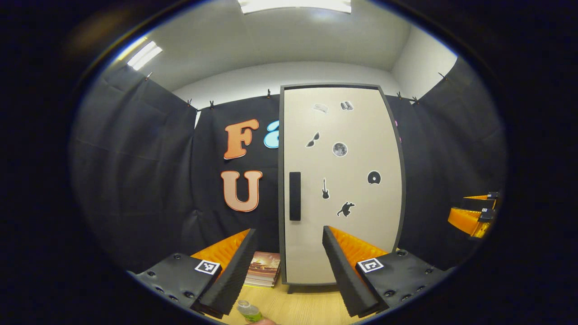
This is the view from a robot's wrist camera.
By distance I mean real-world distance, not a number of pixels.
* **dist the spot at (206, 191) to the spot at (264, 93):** 102.1 centimeters.
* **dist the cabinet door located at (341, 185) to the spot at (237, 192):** 73.2 centimeters.
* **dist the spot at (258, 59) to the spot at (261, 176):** 199.6 centimeters.
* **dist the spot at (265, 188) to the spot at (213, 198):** 43.0 centimeters.
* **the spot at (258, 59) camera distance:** 157.8 centimeters.
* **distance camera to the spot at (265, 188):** 87.5 centimeters.
